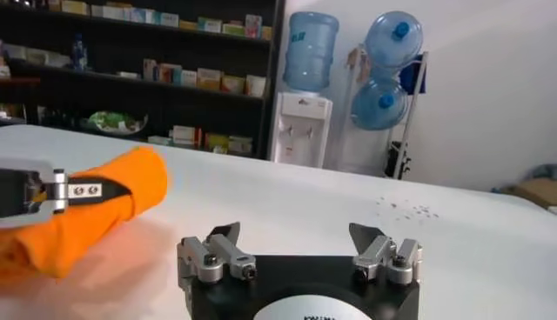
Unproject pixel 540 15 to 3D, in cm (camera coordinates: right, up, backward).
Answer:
(145.6, 82.9, -161.3)

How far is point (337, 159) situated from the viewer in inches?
72.79

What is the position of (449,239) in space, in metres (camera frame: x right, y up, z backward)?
(0.251, -0.115, -0.428)

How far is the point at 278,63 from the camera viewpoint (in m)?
1.73

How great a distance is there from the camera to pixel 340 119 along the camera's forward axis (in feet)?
5.96

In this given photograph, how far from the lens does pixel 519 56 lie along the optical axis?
1.68 meters

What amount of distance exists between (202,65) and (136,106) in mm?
541

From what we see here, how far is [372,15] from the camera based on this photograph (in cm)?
169.2

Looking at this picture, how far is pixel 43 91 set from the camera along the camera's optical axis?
77.38 inches

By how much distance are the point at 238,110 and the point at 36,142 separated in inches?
52.40

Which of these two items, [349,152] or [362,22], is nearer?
[362,22]

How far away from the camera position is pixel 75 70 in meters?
1.70

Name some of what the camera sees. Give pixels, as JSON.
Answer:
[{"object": "held T-shirt", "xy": [96, 204]}]

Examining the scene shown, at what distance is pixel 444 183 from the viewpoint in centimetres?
195.0

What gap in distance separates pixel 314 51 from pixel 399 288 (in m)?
1.49

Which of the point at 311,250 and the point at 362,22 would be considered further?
the point at 362,22

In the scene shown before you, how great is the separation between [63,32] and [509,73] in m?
2.81

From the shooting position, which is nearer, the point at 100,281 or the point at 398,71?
the point at 100,281
